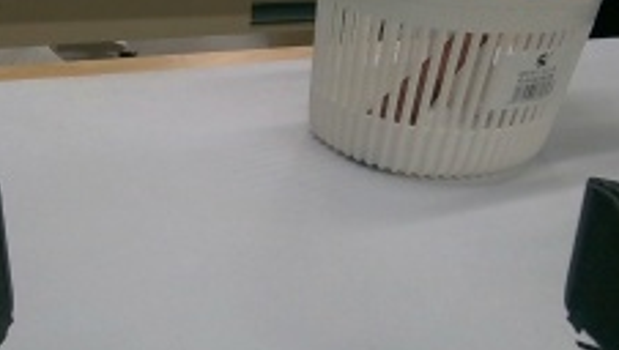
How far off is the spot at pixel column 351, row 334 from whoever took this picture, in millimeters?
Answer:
About 219mm
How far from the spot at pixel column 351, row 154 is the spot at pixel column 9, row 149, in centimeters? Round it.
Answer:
About 19cm
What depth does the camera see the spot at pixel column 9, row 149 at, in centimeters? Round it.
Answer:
About 30cm
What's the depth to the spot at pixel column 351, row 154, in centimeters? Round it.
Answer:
About 34cm
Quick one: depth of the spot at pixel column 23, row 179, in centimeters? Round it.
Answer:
About 28cm
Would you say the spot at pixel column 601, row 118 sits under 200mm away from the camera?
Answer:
No
